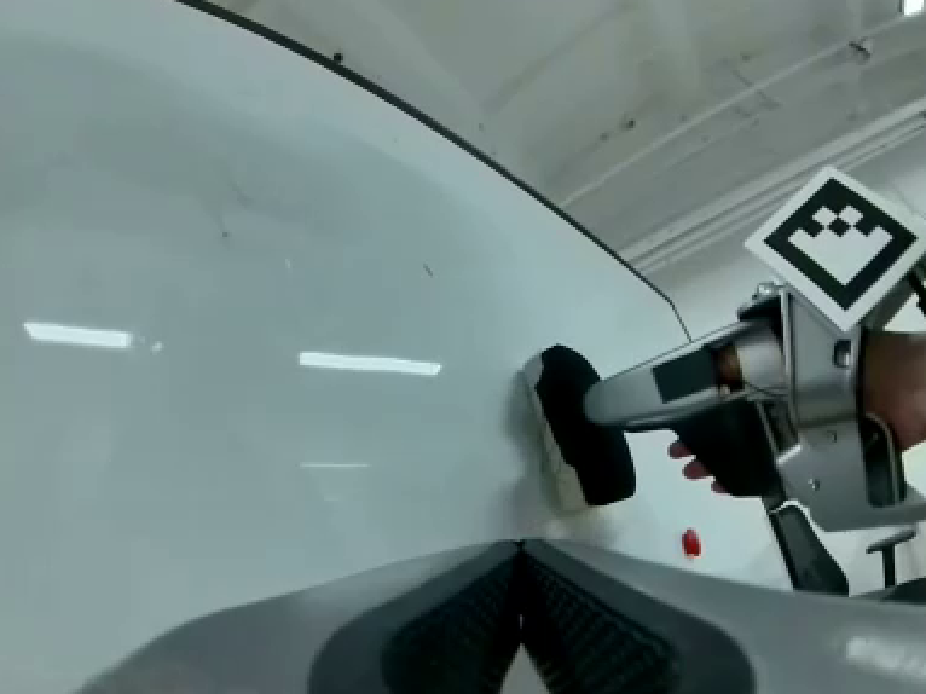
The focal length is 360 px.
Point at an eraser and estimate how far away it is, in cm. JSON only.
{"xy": [571, 429], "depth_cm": 21.6}
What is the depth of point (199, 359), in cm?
11.9
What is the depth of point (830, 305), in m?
0.118
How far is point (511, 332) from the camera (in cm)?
28.7
